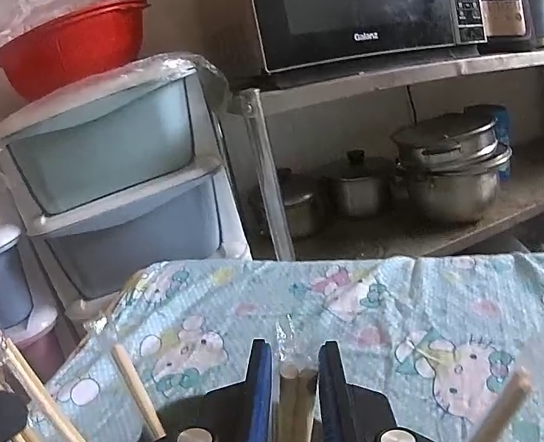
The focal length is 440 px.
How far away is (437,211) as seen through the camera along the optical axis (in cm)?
86.4

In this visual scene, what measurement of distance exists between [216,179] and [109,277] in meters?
0.240

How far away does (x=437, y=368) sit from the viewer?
1.137 feet

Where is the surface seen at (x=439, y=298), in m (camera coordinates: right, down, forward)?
(0.177, 0.081, 0.437)

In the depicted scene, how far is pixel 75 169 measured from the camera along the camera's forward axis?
62.2 cm

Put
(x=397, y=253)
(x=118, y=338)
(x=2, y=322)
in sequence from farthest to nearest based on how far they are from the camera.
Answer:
(x=397, y=253)
(x=2, y=322)
(x=118, y=338)

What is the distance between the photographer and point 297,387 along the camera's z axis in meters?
0.109

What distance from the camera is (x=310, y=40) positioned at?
649mm

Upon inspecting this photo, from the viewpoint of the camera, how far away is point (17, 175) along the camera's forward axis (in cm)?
61.3

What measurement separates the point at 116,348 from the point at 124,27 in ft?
2.024

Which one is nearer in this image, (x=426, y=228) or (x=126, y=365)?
(x=126, y=365)

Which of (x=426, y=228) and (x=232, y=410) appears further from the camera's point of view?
(x=426, y=228)

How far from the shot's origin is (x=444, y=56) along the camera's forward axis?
0.739m

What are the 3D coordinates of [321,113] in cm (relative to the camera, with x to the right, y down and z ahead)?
(12.1, -27.1, 107.4)

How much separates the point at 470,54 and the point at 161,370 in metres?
0.782

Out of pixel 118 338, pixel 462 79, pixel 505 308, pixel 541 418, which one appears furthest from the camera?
pixel 462 79

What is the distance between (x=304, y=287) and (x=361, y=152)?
577 mm

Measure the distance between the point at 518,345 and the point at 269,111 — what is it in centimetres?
45.9

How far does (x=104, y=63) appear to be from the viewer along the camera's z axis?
0.621 meters

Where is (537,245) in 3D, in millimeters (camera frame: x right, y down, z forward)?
(674, 55, 970)

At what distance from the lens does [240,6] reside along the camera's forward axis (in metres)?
0.645

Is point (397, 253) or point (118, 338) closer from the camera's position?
point (118, 338)

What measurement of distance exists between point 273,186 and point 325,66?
0.702 ft
